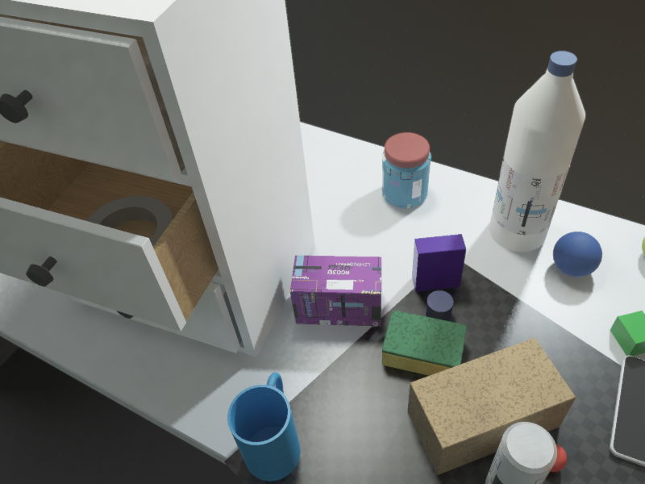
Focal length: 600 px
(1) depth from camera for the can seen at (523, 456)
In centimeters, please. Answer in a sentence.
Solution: Along the camera's viewing axis, the can seen at (523, 456) is 59.0 centimeters out.
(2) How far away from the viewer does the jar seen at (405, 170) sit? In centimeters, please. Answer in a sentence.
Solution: The distance from the camera to the jar seen at (405, 170) is 93.2 centimeters.
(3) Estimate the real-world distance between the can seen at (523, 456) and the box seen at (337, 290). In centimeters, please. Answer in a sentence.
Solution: A straight line from the can seen at (523, 456) to the box seen at (337, 290) would be 31.1 centimeters long.
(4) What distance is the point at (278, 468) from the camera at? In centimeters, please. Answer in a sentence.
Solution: From the look of it, the point at (278, 468) is 69.9 centimeters from the camera.
